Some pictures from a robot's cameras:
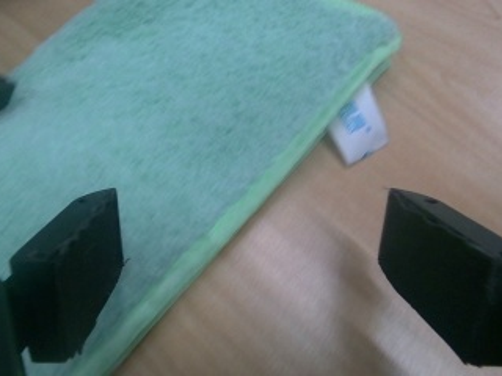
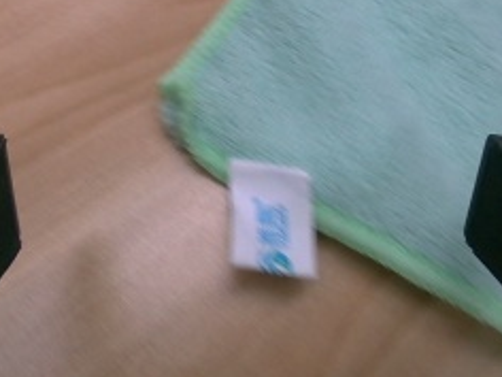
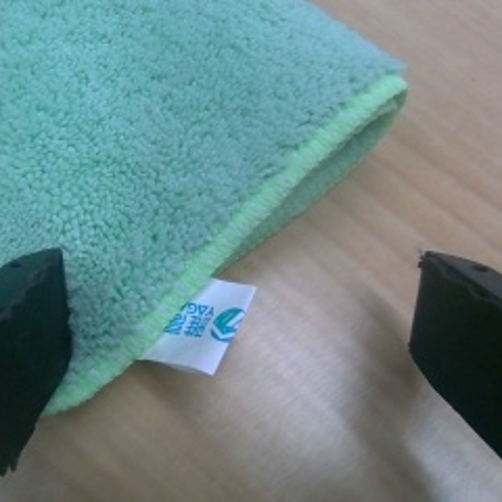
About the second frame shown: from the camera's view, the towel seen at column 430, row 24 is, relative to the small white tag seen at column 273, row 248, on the right.
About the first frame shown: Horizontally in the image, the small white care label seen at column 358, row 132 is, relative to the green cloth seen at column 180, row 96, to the right.
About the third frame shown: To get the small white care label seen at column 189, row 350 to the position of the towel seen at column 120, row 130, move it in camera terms 1.5 cm left, 4.6 cm up and 1.0 cm forward.
